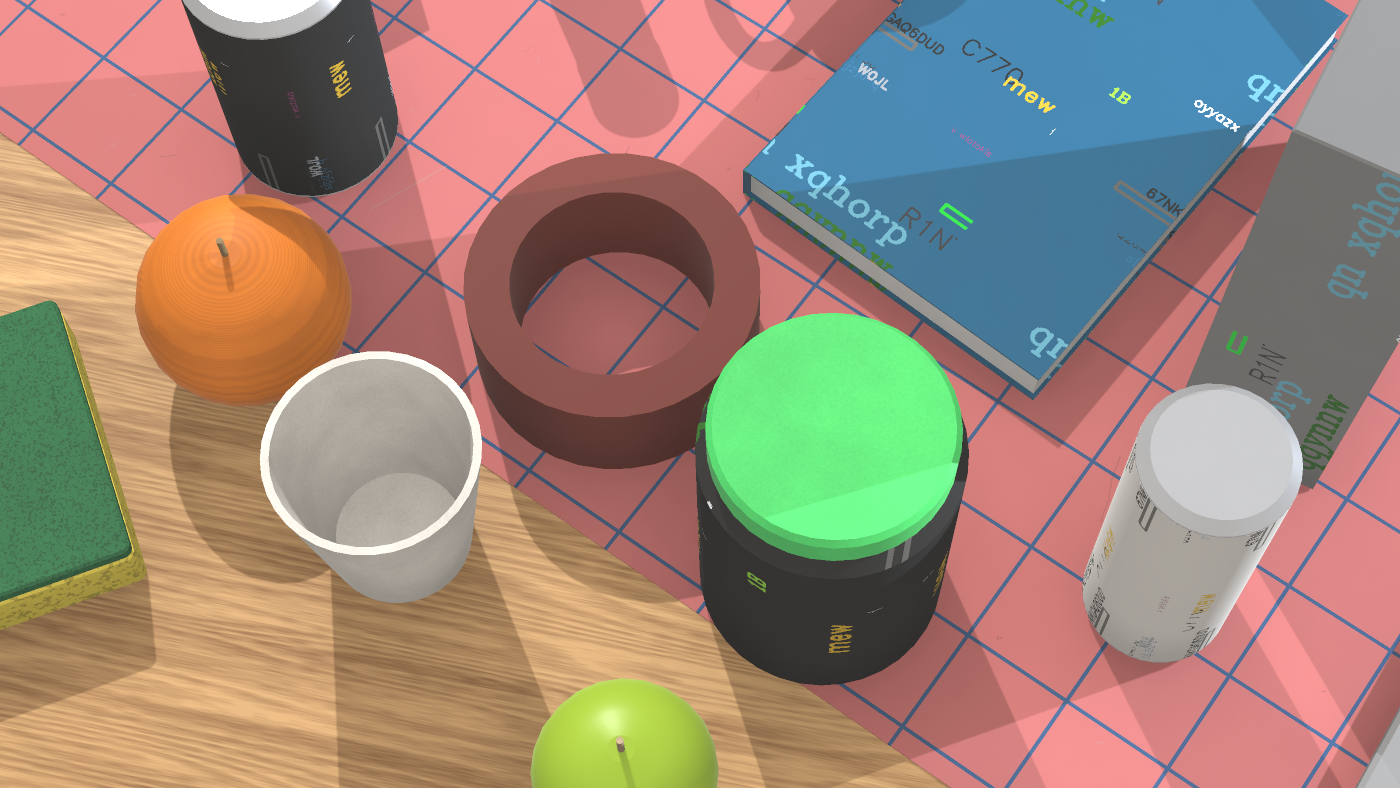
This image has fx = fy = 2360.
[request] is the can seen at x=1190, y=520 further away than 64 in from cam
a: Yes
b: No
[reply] b
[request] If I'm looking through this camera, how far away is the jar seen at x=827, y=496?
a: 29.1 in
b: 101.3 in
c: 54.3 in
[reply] a
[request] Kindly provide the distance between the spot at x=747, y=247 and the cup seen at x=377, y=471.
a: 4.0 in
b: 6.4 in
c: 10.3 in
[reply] b
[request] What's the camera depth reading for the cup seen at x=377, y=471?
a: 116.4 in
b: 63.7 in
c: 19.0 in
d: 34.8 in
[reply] d
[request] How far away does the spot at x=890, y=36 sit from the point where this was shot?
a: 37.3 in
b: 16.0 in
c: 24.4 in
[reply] a
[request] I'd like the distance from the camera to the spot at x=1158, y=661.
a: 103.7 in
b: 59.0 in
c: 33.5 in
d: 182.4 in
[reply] c
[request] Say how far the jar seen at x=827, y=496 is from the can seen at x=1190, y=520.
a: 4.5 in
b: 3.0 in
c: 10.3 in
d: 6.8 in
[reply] a
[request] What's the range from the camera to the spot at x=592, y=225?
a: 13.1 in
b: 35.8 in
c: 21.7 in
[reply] b
